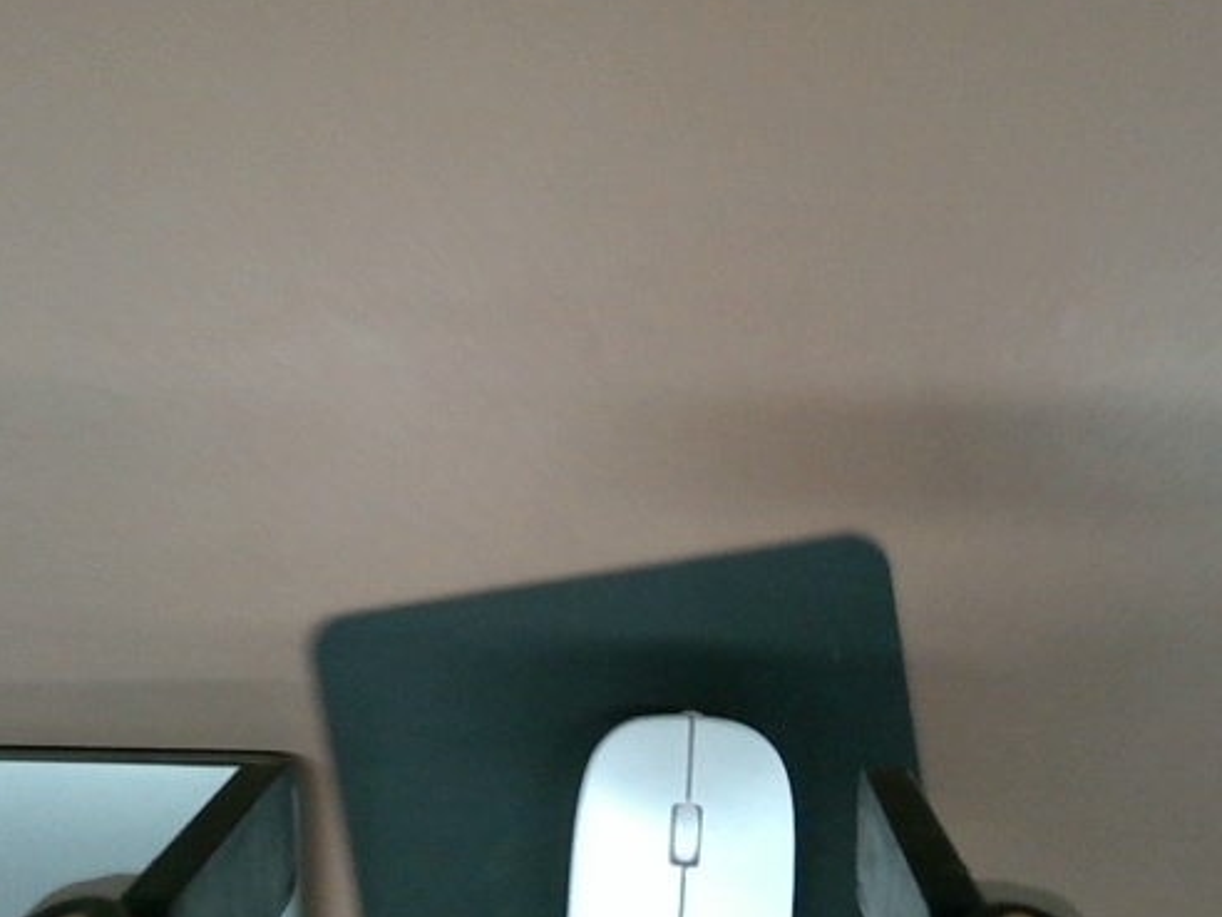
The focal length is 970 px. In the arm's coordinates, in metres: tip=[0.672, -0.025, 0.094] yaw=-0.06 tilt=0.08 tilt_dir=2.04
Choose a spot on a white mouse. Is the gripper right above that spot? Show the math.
White mouse: at (681, 880)
Going straight down, the gripper lands at: (613, 680)
Error right in the image ≈ 0.017 m
Error up in the image ≈ -0.049 m
Image right, in the arm's axes = (cos(yaw), sin(yaw)) = (cos(-0.06), sin(-0.06)) = (0.998, -0.060)
Image up, in the arm's axes = (-sin(yaw), cos(yaw)) = (0.060, 0.998)
Move = error right · image right + error up · image up = 0.017 · (0.998, -0.060) + (-0.049) · (0.060, 0.998) = (0.014, -0.050) m
Goal = tip + move = (0.672, -0.025) + (0.014, -0.050) = (0.686, -0.075) m
Length of the move = √(0.014² + (-0.050)²) = 0.052 m
Lined up (within 0.02 m)? 0.052 ≥ 0.02, so no
